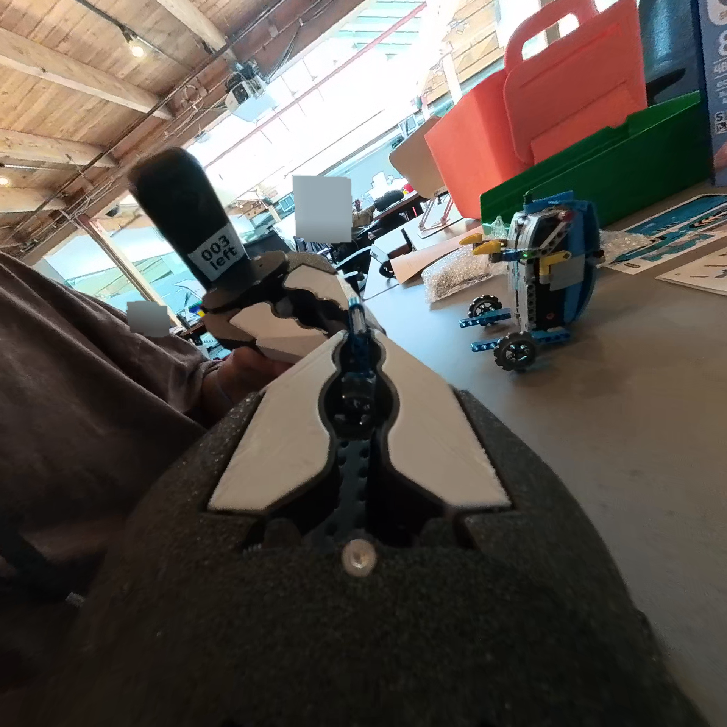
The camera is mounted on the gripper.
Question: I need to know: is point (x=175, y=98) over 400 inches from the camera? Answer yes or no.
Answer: No.

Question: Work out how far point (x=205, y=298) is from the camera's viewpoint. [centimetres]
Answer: 22.6 centimetres.

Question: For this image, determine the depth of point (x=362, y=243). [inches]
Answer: 120.7 inches.

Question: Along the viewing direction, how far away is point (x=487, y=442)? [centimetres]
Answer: 7.7 centimetres.

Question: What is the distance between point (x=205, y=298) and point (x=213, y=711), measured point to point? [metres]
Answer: 0.231 metres.

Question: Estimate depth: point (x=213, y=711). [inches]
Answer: 1.5 inches.

